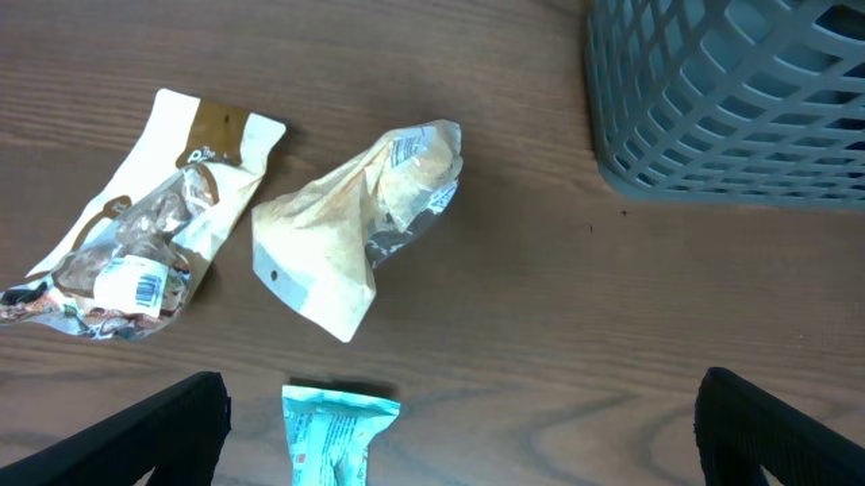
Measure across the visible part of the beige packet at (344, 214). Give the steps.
True size ≈ 17.1 cm
Endpoints: (282, 301), (407, 128)
Size in pixels = sqrt((407 - 282)^2 + (301 - 128)^2) = 213 px
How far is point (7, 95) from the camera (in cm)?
39.1
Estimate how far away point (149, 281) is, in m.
0.300
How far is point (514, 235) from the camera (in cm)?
39.2
